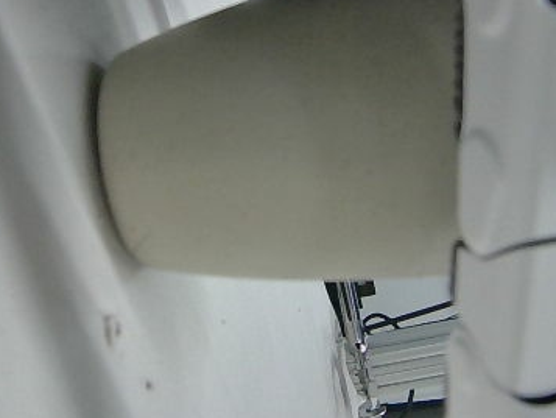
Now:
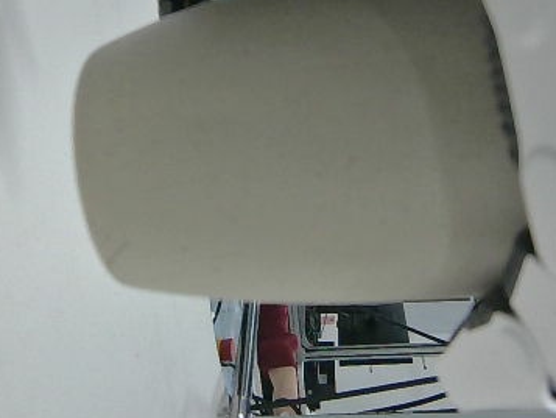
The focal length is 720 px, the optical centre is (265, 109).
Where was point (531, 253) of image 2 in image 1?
on the gripper
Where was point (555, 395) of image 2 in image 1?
on the gripper
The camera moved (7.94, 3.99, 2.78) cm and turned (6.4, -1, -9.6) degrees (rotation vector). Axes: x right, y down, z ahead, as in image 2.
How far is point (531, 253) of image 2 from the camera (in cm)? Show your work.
Same point in image 1: it moves with the camera, so can't triangulate
Depth ≈ 9.4 cm
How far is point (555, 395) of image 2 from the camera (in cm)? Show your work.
Same point in image 1: it moves with the camera, so can't triangulate
Depth ≈ 10.0 cm
